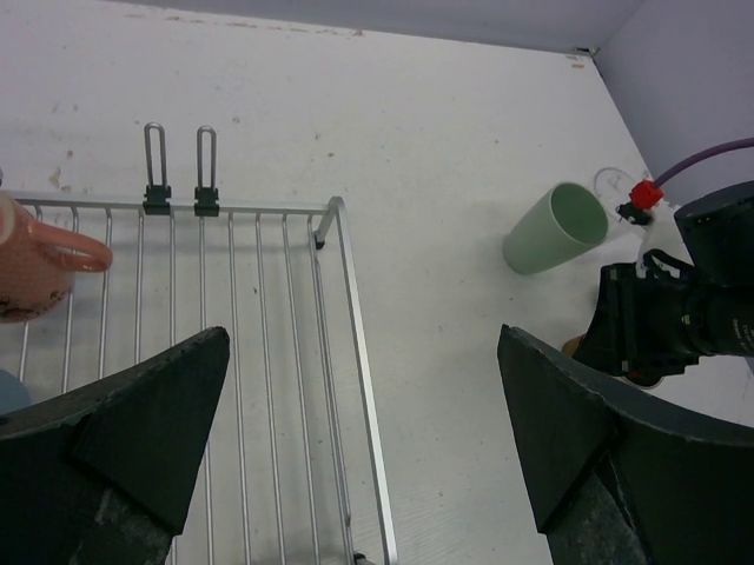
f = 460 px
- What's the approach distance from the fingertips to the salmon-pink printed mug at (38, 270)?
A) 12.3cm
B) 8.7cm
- A
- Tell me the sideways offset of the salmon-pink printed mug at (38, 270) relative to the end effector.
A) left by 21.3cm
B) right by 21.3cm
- A
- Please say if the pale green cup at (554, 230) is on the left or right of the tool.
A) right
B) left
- A
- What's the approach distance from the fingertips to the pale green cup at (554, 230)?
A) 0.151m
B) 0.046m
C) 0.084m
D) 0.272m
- D
